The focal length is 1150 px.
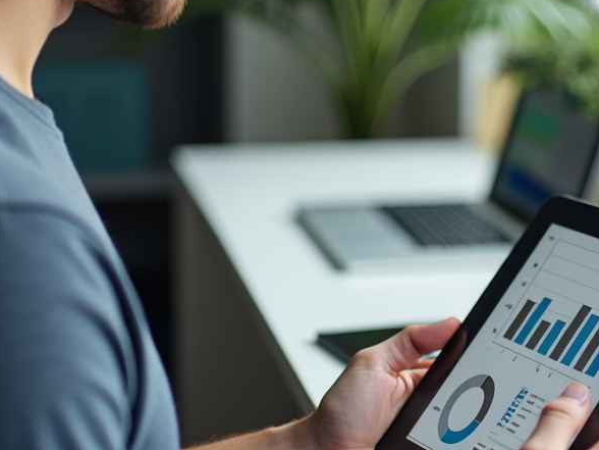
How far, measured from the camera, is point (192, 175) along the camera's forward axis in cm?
204

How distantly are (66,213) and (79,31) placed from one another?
119 inches

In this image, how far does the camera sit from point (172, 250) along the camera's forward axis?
3.75 meters

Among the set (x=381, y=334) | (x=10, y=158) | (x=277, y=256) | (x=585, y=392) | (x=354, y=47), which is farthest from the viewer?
(x=354, y=47)

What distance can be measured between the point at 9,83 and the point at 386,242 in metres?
0.95

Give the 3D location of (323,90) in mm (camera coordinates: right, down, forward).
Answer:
(70, -395, 3352)

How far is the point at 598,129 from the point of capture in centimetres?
152

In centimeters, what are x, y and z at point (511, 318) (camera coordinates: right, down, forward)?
(18, 8, 95)

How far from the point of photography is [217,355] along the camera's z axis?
2.16m

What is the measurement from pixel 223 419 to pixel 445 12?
92 cm

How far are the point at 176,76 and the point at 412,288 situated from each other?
232 centimetres

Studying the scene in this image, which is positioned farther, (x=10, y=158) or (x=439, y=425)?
(x=439, y=425)

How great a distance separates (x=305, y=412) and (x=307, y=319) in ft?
0.66

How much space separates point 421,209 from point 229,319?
0.54 m

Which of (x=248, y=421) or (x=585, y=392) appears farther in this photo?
(x=248, y=421)

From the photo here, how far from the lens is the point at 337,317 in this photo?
1.33 metres

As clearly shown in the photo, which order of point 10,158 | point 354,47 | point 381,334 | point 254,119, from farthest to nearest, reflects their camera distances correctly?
point 254,119, point 354,47, point 381,334, point 10,158

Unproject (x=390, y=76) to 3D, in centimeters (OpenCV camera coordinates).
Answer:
(21, -34, 259)

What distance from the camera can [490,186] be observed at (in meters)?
1.78

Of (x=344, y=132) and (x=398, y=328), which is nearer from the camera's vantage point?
(x=398, y=328)

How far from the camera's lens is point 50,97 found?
319cm

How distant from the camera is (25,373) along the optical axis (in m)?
0.56

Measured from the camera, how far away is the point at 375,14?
2.51 meters
